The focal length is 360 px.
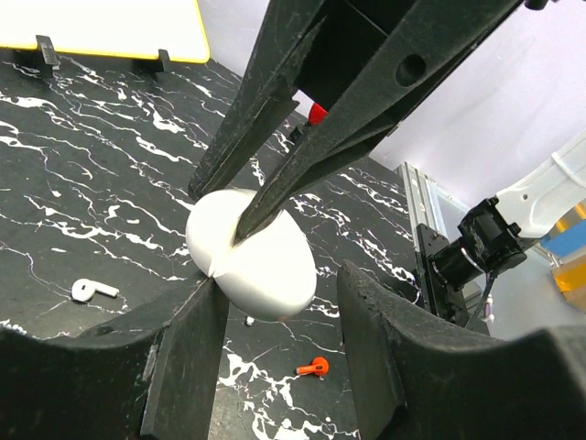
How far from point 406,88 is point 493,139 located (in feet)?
2.341

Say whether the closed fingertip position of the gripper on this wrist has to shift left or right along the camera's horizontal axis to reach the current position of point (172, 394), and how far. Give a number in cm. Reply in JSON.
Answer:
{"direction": "left", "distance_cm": 2.4}

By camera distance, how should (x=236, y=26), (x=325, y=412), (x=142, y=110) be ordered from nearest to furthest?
(x=325, y=412) < (x=142, y=110) < (x=236, y=26)

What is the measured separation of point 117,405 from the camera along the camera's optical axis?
60 millimetres

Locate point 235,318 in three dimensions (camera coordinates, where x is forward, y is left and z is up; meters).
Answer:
(0.331, 0.047, -0.089)

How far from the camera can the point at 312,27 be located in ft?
0.376

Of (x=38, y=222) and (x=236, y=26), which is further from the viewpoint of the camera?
(x=236, y=26)

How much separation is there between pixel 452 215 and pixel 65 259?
69.4cm

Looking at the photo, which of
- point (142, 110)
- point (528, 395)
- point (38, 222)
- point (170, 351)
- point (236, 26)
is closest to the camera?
point (528, 395)

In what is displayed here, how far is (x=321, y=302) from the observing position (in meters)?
0.399

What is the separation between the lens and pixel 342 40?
13.7 cm

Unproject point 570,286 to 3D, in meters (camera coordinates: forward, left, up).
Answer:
(0.784, -0.630, -0.141)

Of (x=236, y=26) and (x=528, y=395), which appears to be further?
(x=236, y=26)

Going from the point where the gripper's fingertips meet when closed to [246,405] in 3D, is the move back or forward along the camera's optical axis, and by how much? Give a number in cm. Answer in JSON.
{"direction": "forward", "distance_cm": 13.8}

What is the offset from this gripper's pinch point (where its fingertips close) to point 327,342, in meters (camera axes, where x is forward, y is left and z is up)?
(0.219, -0.044, -0.104)

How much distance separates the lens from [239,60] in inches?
25.45

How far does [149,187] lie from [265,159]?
0.189m

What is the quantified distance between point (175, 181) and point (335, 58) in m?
0.292

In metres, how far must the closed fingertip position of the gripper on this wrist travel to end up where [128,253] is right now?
0.216

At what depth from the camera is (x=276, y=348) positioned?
1.093 feet

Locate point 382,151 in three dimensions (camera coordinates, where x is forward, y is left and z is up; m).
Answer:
(0.753, -0.201, 0.148)

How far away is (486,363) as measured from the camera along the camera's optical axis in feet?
0.131

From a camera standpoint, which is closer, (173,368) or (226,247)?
(173,368)

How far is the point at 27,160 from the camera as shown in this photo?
1.050ft

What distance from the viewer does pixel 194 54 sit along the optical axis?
1.748 feet

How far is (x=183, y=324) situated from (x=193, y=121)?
17.24 inches

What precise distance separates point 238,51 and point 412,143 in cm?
38.4
